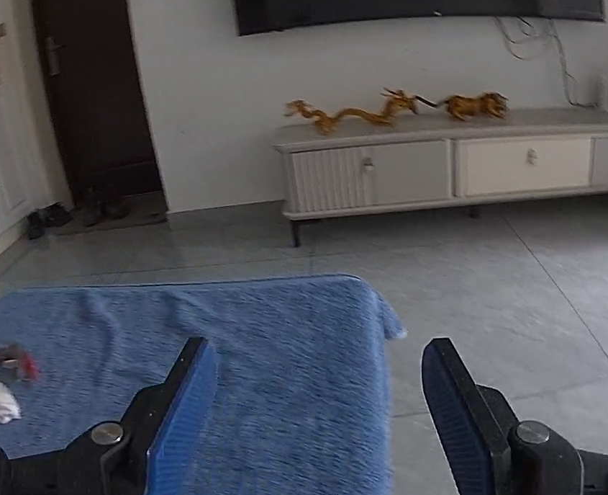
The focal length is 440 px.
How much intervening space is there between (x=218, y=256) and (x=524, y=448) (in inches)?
66.64

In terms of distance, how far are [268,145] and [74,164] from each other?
1.566 m

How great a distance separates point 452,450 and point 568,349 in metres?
1.114

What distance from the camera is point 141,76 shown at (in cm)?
173.9

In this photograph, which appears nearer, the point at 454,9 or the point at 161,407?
the point at 161,407

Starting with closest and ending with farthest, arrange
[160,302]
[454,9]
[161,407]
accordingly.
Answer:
[161,407], [160,302], [454,9]

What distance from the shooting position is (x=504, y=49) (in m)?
1.559

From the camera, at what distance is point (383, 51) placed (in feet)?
5.227

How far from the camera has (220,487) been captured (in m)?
0.308

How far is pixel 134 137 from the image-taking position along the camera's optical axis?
2.479 m

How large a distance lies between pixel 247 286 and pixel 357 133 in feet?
3.641

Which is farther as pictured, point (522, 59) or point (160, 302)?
point (522, 59)

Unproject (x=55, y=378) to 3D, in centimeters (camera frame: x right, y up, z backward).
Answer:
(-28.9, -15.3, -44.1)

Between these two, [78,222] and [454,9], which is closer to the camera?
[454,9]

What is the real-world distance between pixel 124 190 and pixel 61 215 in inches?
16.90

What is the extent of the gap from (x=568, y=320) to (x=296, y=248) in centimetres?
100.9

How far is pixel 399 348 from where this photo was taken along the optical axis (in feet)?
3.629

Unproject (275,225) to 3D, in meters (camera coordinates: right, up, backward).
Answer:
(-0.125, 0.093, -1.914)

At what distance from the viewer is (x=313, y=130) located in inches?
65.11

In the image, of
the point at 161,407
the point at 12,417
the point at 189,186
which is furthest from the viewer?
the point at 189,186

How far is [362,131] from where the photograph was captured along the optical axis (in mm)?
1557

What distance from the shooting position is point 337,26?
5.121 feet

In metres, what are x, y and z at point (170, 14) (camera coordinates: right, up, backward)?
(-0.565, 0.960, -1.600)
